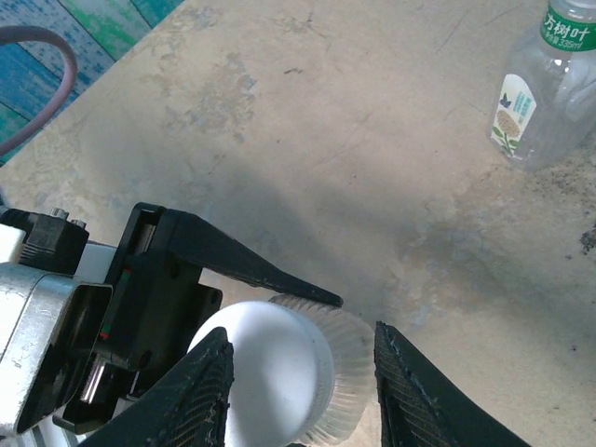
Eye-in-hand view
Would a depth camera at this viewpoint give the slim bottle at (545, 104) a greater depth reading than the white cap at (282, 386)? Format: JSON
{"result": "yes"}

Suppose the white cap at (282, 386) is moved to where the slim bottle at (545, 104) now sits. Which way does it go in the image, left or right? Format: JSON
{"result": "right"}

Is a rightward sweep from the image centre the one that risks meeting the slim bottle at (545, 104)? Format: JSON
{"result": "yes"}

From the camera's angle, does the label at (516, 107) head right if it's pushed away from the white cap at (282, 386)? Format: JSON
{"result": "yes"}

From the camera's view, if a tape measure were pulled out from the gripper to reach the label at (516, 107), which way would it extend, left or right? Format: JSON
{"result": "right"}

